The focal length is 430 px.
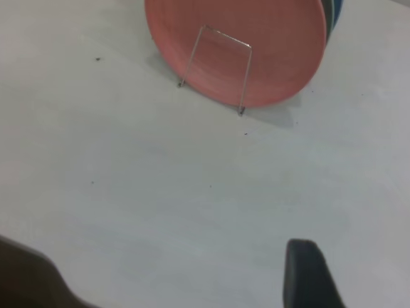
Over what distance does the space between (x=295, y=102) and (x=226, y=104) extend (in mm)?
92

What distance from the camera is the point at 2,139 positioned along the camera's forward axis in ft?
1.530

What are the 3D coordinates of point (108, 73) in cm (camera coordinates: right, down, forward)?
(-11.8, -9.9, 53.5)

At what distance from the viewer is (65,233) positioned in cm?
42.4

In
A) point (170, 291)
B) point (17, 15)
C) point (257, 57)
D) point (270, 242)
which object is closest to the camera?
point (170, 291)

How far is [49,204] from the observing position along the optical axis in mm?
437

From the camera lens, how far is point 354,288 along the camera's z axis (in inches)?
17.36

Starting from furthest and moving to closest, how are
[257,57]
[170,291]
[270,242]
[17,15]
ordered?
1. [17,15]
2. [257,57]
3. [270,242]
4. [170,291]

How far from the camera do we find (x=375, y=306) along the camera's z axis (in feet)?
1.426

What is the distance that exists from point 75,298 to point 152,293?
0.229ft

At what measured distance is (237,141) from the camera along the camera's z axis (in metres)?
0.512

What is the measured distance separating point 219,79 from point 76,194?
0.730 feet

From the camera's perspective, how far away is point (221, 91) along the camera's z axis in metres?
0.538

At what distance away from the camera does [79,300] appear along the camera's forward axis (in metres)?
0.395

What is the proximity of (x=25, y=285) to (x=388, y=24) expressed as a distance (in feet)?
1.986

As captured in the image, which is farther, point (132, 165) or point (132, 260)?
point (132, 165)

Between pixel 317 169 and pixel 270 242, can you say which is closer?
pixel 270 242

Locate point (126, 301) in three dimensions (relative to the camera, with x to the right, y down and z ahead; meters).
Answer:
(-0.073, 0.137, 0.400)

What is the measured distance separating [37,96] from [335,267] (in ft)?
1.244

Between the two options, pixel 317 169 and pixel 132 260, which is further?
pixel 317 169

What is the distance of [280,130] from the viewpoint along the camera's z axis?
530 millimetres

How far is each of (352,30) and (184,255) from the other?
42.4cm

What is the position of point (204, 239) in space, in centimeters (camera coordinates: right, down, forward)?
(0.0, 8.8, 44.3)
